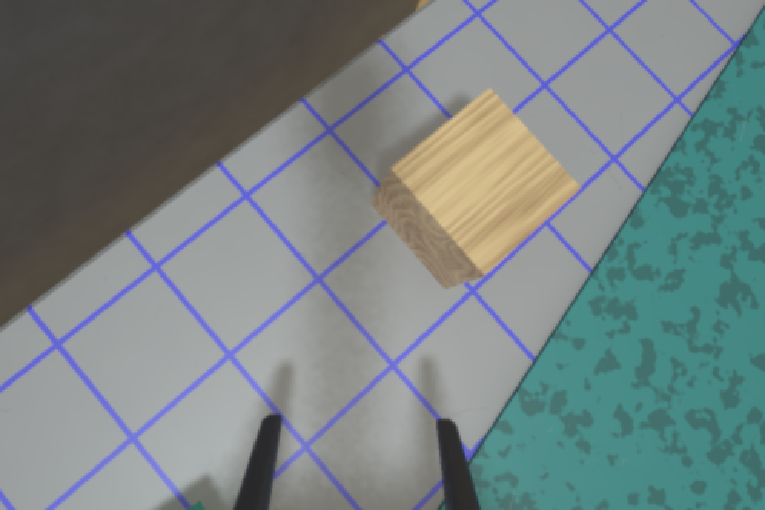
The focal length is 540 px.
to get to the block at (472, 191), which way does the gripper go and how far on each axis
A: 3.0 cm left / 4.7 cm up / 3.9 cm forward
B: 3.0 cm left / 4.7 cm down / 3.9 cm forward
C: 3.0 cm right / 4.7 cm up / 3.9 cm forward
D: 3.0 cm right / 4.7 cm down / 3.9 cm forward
C
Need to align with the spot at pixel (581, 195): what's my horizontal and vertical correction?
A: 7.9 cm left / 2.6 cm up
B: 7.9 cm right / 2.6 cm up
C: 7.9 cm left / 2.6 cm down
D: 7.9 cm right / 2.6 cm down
B
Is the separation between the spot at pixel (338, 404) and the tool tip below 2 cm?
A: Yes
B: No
B
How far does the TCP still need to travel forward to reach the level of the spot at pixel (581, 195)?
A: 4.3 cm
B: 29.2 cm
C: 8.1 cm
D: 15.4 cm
C
